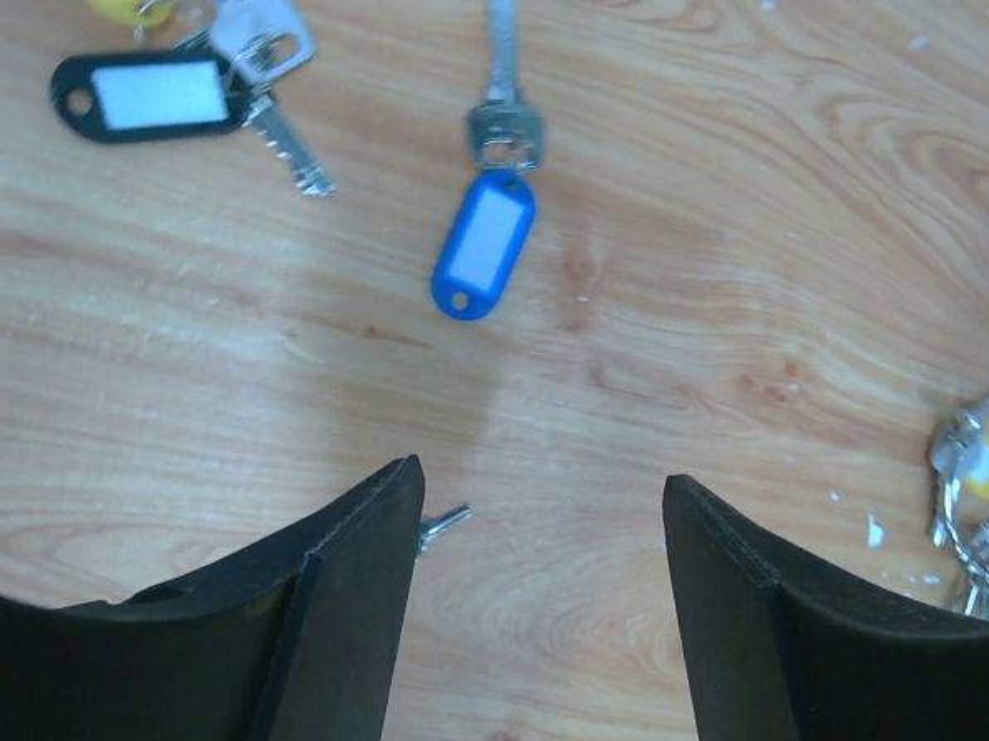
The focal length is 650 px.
**If you crop this photo from the bottom edge upward, is the small screw at x=445, y=523 the last of the two to be cut away, compared with the blue tag at x=485, y=249?
A. no
B. yes**
A. no

**Which would survive longer if the image were gradually cropped from the right: the black-tagged key at x=141, y=93 or the blue tag at x=485, y=249?
A. the blue tag
B. the black-tagged key**
B. the black-tagged key

**If the small screw at x=445, y=523 is tapped gently on its right side as the camera sees it, so it shifts a bit, are the black-tagged key at x=141, y=93 and the small screw at x=445, y=523 closer together or further apart afterwards?
A. further apart
B. closer together**
B. closer together

